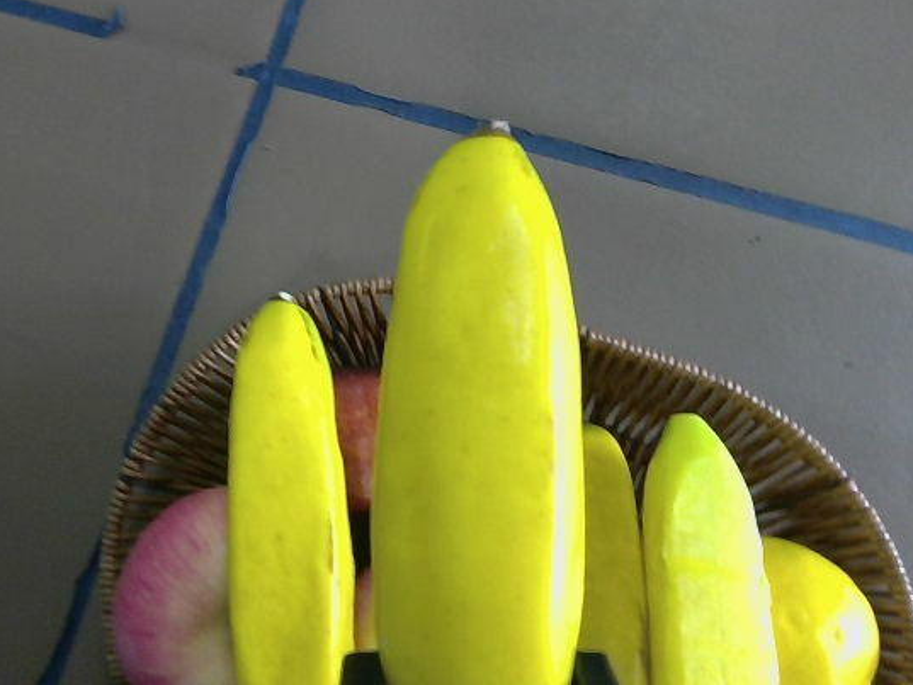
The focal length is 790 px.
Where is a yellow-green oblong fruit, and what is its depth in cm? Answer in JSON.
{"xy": [478, 558], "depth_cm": 11.6}
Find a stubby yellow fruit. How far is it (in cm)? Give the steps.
Location: (709, 600)
Opposite edges: (645, 553), (761, 547)
Span in pixels = sqrt((761 - 645)**2 + (553 - 547)**2) = 116 px
Actual span ~ 3.8 cm
Distance = focal length * actual span / span in pixels = 790 * 3.8 / 116 = 25.9 cm
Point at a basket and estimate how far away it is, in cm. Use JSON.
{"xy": [806, 502], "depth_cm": 30.1}
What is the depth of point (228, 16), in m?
0.404
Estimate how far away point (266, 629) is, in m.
0.244
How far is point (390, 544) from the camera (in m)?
0.125
